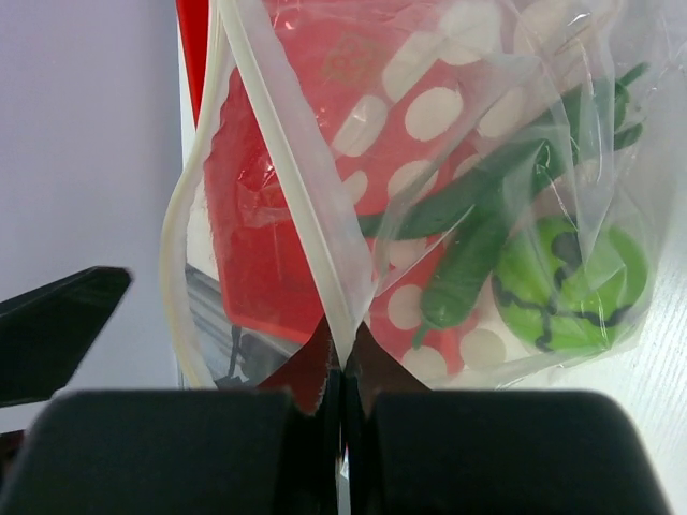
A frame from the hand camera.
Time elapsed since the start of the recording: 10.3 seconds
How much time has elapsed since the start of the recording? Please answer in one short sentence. The elapsed time is 10.3 seconds.
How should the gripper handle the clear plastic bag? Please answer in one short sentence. Grip the bag gently by its rim to avoid tearing the thin plastic.
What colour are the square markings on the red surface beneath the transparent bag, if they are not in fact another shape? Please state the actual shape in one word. Circles
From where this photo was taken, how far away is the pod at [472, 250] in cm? Looks like 29.9 cm.
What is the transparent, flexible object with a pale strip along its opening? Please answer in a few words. A clear plastic bag
